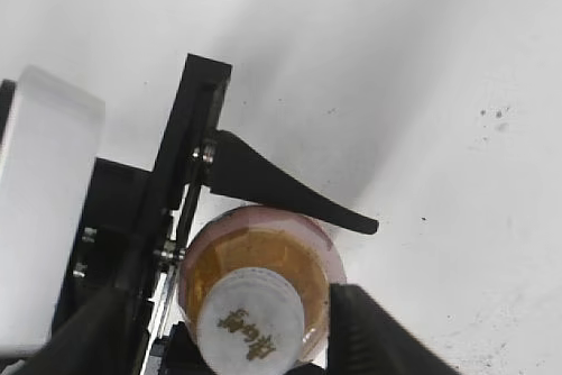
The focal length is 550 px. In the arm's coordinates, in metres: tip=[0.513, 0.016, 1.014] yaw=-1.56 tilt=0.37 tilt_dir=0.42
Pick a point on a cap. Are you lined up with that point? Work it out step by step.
Cap: at (254, 328)
Where the gripper would land: (242, 296)
Offset right in the image ~ 0.003 m
Offset up in the image ~ -0.009 m
Image right, in the arm's axes = (cos(yaw), sin(yaw)) = (cos(-1.56), sin(-1.56)) = (0.011, -1.000)
Image up, in the arm's axes = (-sin(yaw), cos(yaw)) = (1.000, 0.011)
Move = offset right * image right + offset up * image up = 0.003 * (0.011, -1.000) + (-0.009) * (1.000, 0.011) = (-0.009, -0.003) m
Target = tip + move = (0.513, 0.016) + (-0.009, -0.003) = (0.504, 0.013) m
Distance to move = sqrt((-0.009)**2 + (-0.003)**2) = 0.009 m
Lined up (within 0.02 m)? 0.009 < 0.02, so yes
